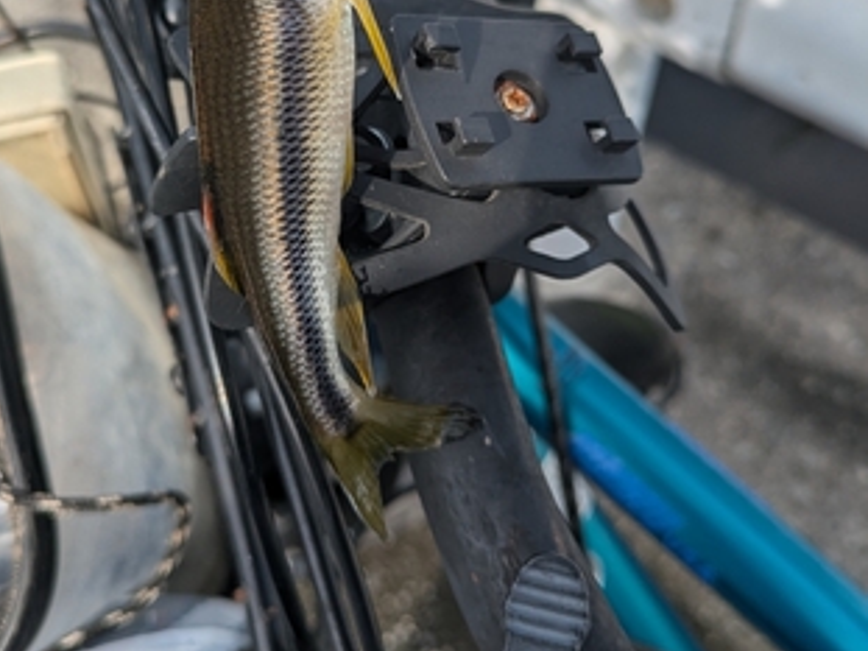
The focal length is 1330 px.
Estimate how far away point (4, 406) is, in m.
0.27
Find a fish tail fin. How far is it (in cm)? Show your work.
Position in the image: (386, 442)
Edge pixels: (341, 484), (464, 406)
Size in pixels = sqrt((464 - 341)^2 + (484 - 406)^2) = 146 px
True size: about 2.5 cm
Distance from the camera = focal length * true size / size in pixels = 1330 * 2.5 / 146 = 22.8 cm
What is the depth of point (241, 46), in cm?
22.5
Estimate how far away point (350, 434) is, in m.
0.23
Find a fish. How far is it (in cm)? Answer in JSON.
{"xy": [291, 115], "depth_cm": 22.3}
